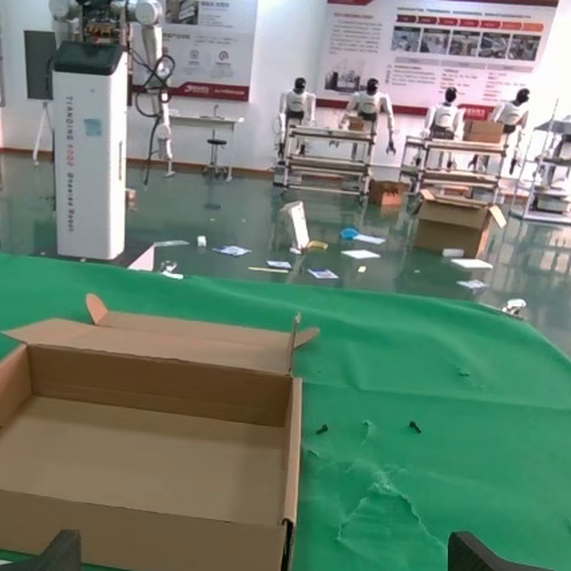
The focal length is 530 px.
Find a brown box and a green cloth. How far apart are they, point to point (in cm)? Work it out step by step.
Brown box: at (453, 221), depth ~ 414.9 cm
Green cloth: at (528, 460), depth ~ 45.3 cm
Gap across the image ~ 182.5 cm
Depth gap = 414.9 - 45.3 = 369.6 cm
Straight-line distance = sqrt(gap across the image**2 + depth gap**2) = sqrt(182.5**2 + 369.6**2) = 412.2 cm
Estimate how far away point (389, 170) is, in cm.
660.9
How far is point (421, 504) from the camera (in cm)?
39.1
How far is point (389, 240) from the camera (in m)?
4.607
